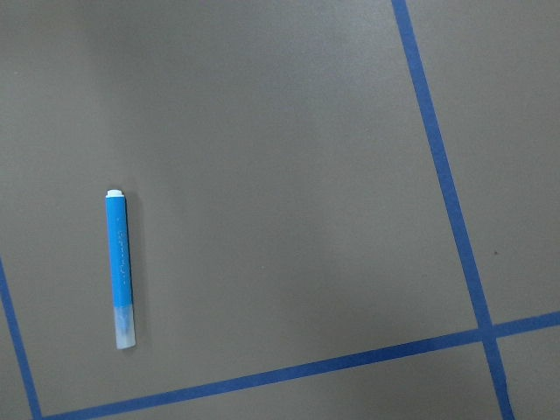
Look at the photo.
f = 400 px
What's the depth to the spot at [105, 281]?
35.4 cm.
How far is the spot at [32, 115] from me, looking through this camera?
36.4 cm.
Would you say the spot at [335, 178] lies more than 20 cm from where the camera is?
Yes.
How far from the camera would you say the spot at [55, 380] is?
36.2 cm.
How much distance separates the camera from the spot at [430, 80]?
30.9 cm.
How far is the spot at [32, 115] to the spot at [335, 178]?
27.8 cm.
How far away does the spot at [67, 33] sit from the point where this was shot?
35.8 cm.
